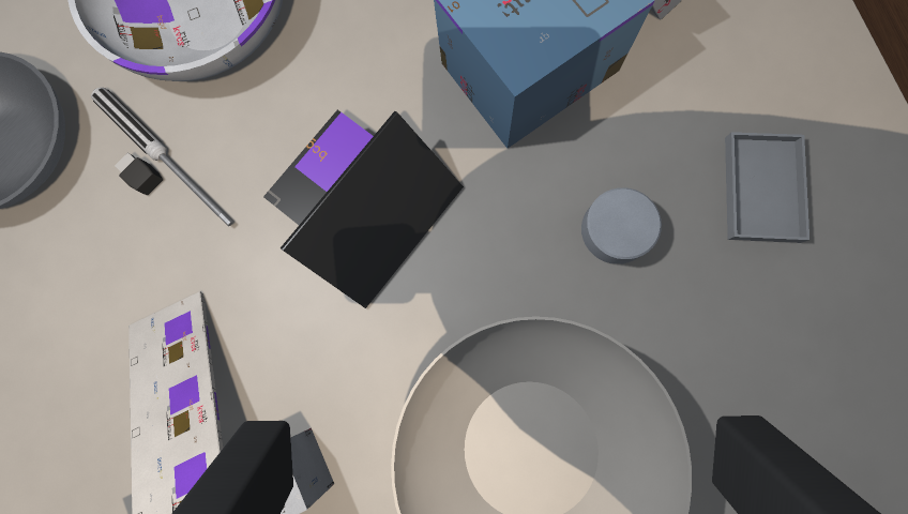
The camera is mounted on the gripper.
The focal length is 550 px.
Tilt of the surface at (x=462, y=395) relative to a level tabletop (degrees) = 46
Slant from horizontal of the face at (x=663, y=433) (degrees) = 59
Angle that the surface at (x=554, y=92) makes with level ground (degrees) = 90
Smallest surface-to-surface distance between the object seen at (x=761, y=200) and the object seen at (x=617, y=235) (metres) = 0.05
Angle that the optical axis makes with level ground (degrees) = 80
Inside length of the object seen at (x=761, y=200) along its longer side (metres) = 0.07
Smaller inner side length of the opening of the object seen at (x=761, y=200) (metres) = 0.04
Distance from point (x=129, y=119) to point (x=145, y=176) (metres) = 0.05
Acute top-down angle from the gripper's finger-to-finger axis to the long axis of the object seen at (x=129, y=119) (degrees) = 44
